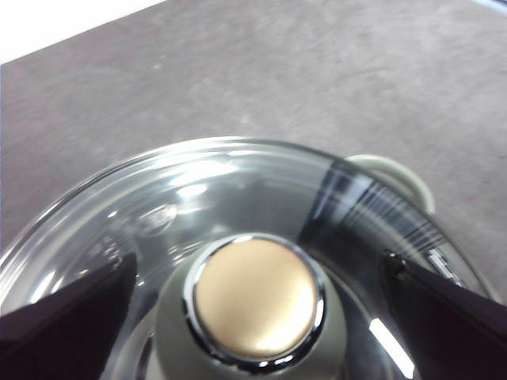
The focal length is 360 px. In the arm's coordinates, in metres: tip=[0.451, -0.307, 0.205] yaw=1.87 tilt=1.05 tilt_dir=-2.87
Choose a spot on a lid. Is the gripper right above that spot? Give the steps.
Lid: pixel (157, 207)
Going straight down, the gripper lands at: (258, 263)
Error right in the image ~ -0.058 m
Error up in the image ~ 0.066 m
Image right, in the arm's axes = (cos(yaw), sin(yaw)) = (cos(1.87), sin(1.87)) = (-0.295, 0.956)
Image up, in the arm's axes = (-sin(yaw), cos(yaw)) = (-0.956, -0.295)
Move = error right * image right + error up * image up = -0.058 * (-0.295, 0.956) + 0.066 * (-0.956, -0.295) = (-0.046, -0.075) m
Target = tip + move = (0.451, -0.307) + (-0.046, -0.075) = (0.405, -0.382) m
Distance to move = sqrt((-0.046)**2 + (-0.075)**2) = 0.088 m
Lined up (within 0.02 m)? 0.088 >= 0.02, so no
